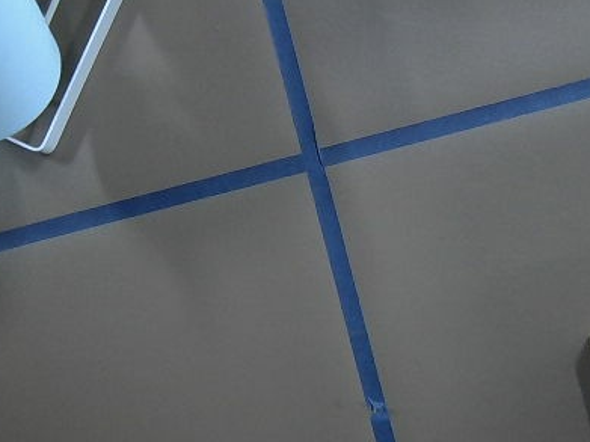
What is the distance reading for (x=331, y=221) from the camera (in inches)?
14.56

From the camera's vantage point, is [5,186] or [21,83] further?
[5,186]

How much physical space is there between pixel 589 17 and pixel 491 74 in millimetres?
59

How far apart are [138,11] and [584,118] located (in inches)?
9.50

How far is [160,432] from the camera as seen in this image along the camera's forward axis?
37.1cm

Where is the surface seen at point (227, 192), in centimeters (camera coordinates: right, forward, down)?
(-3.6, 37.2, -1.5)

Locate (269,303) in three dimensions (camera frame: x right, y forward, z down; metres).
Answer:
(-0.014, 0.370, 0.044)

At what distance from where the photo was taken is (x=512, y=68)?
367 millimetres

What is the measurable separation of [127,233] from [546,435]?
0.804ft

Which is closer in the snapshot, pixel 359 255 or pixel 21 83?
pixel 21 83

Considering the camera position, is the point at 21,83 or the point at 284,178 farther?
the point at 284,178

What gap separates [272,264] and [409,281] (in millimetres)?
73

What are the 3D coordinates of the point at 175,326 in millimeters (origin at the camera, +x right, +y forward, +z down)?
(-63, 372, 56)

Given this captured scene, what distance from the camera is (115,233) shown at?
374 millimetres

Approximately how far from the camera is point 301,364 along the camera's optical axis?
1.209 feet

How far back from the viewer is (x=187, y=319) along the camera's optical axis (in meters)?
0.372

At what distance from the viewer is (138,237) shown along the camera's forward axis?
0.374 m

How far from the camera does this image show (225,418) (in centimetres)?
36.9

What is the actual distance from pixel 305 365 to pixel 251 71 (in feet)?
0.518

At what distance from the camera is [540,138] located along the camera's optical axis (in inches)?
14.40

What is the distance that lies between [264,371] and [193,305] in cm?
5.1
